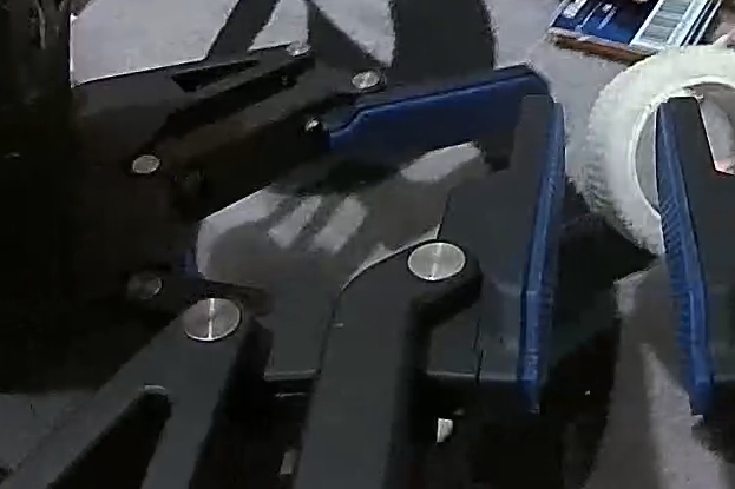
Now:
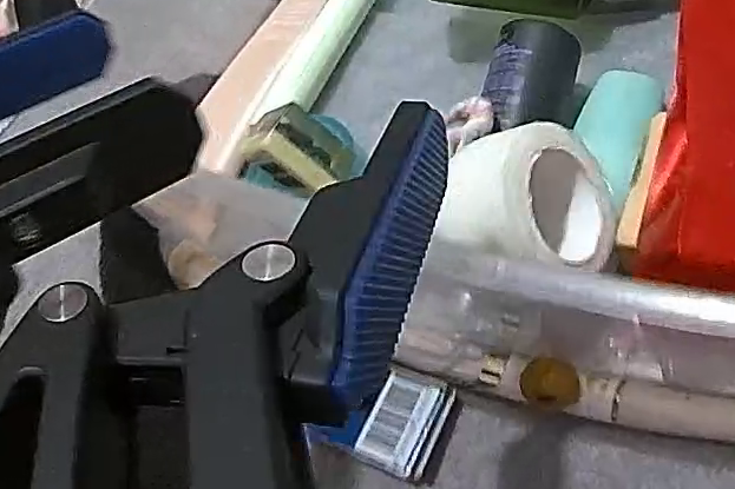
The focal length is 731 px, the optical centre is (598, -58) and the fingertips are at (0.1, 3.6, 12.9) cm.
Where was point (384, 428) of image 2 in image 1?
[658, 28]
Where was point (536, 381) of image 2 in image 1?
out of view
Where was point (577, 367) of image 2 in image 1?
out of view
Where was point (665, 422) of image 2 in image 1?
out of view
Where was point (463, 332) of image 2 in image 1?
out of view
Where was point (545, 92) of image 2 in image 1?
out of view
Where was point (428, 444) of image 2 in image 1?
[695, 37]
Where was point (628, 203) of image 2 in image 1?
out of view
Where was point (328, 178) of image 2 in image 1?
out of view
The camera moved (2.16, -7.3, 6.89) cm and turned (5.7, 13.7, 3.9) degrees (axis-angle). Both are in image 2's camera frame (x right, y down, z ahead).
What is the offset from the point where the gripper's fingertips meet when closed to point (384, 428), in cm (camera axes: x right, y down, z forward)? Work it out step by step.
Same point in image 1: (658, 28)
Lens distortion: too large to triangulate
Depth by eye: about 14.7 cm
Right of the camera: about -5.4 cm
Down from the camera: about 12.2 cm
Offset = (right, down, depth) - fingertips = (-5.4, 12.2, 14.7) - (0.1, 3.6, 12.9) = (-5.5, 8.6, 1.8) cm
Would closing now pinch that exact spot? no
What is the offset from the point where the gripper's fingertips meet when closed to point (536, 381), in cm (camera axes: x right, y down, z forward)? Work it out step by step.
Same point in image 1: out of view, so can't triangulate
Depth by eye: about 14.6 cm
Right of the camera: about -1.4 cm
Down from the camera: about 10.1 cm
Offset = (right, down, depth) - fingertips = (-1.4, 10.1, 14.6) - (0.1, 3.6, 12.9) = (-1.5, 6.5, 1.7) cm
Would closing now pinch that exact spot? no
